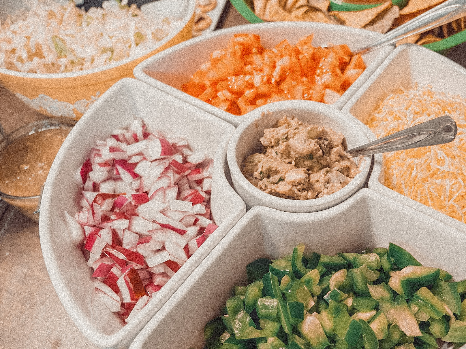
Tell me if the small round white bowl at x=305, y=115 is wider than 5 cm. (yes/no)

Yes

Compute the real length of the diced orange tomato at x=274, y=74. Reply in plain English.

That's around 15.4 cm.

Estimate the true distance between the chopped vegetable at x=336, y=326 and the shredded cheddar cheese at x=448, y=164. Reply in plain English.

They're about 14.6 cm apart.

